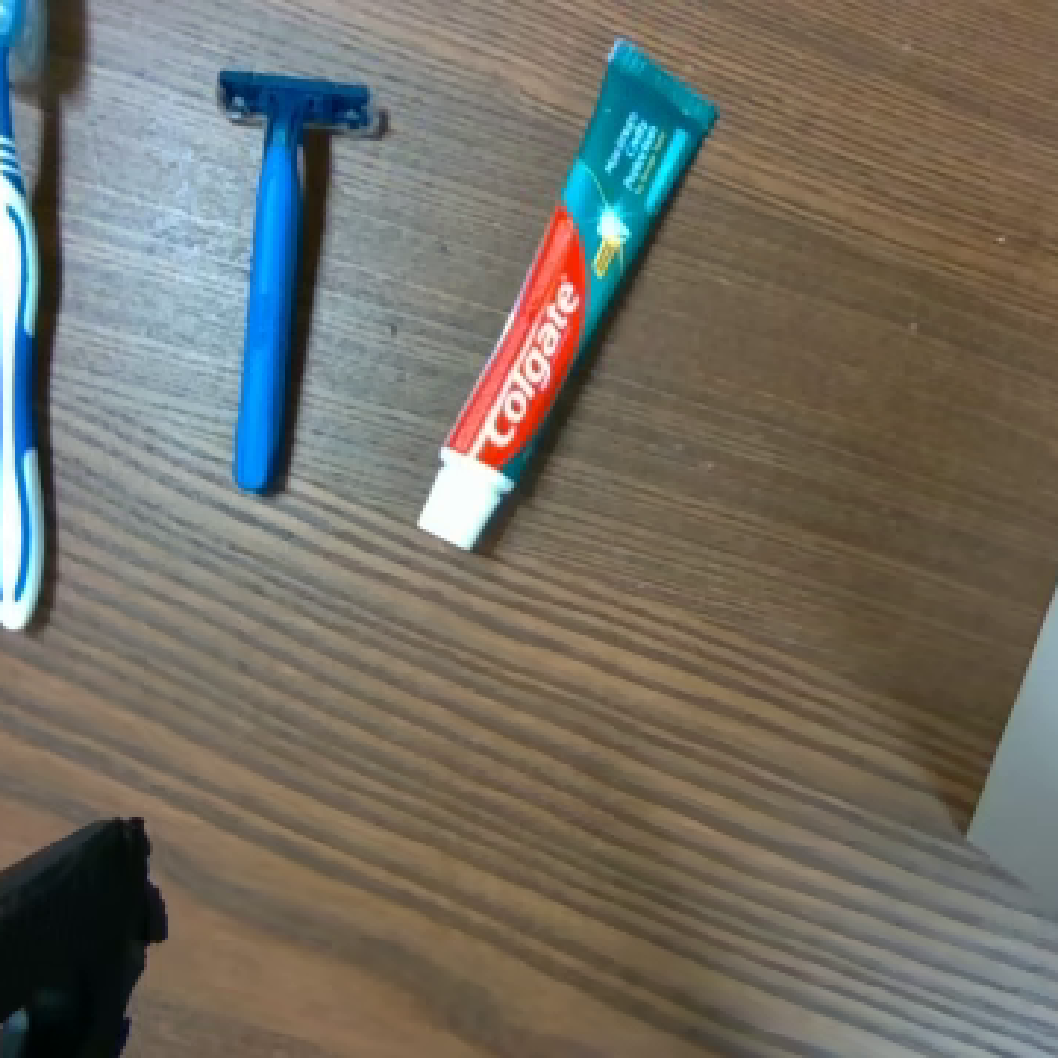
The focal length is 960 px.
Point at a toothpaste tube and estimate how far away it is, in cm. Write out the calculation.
Pixel: (650, 127)
Edges: (438, 536), (668, 76)
Apparent size = sqrt((668 - 438)^2 + (536 - 76)^2) = 514 px
True size: about 14.2 cm
Depth = focal length * true size / apparent size = 960 * 14.2 / 514 = 26.5 cm
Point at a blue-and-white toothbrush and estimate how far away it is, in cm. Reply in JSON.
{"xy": [10, 489], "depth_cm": 25.5}
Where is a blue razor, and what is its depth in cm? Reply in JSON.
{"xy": [298, 104], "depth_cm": 25.6}
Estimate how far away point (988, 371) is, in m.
0.279
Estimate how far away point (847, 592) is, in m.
0.277
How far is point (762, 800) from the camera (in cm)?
27.6
